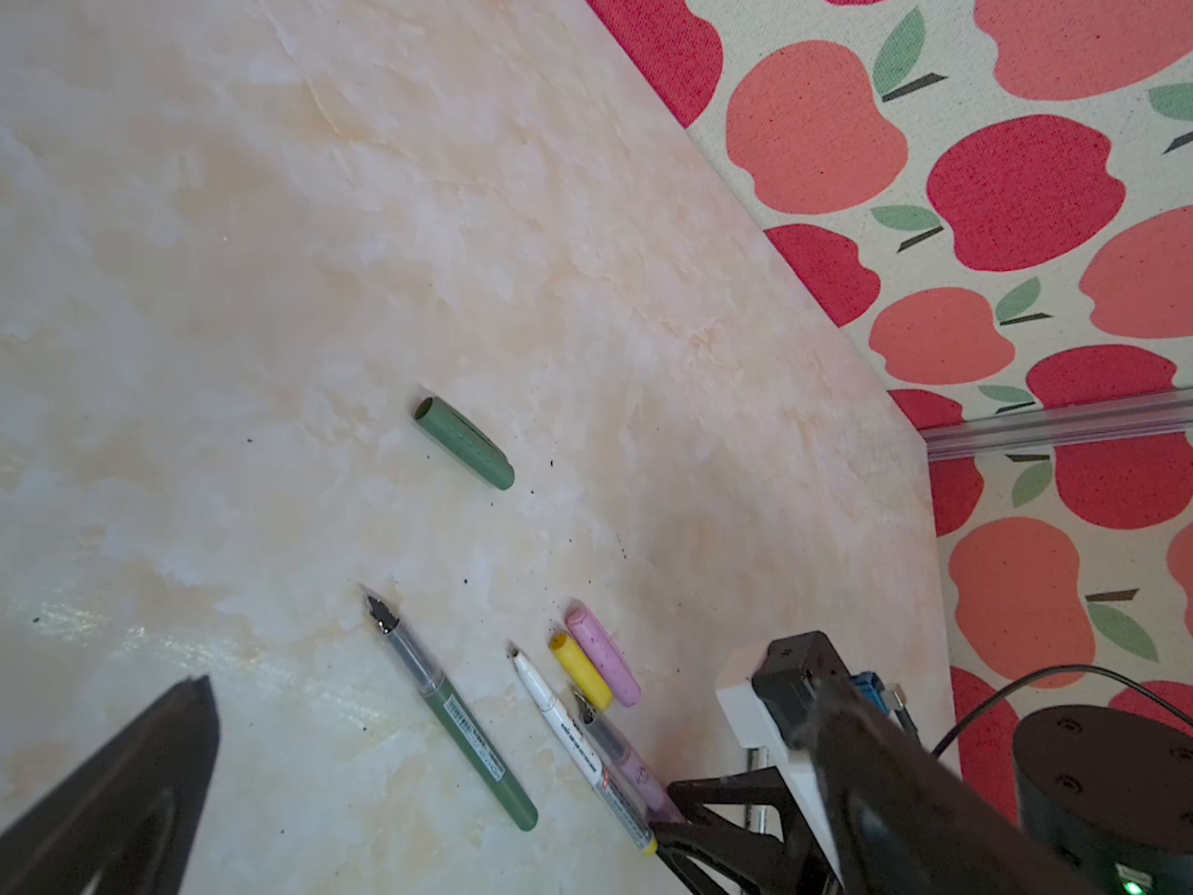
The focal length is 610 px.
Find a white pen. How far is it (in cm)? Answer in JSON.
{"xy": [556, 717], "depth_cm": 29.1}
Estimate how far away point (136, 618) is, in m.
0.192
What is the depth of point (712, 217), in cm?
54.0
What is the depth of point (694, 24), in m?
0.511
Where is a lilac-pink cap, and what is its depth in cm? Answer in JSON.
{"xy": [581, 622], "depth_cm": 30.7}
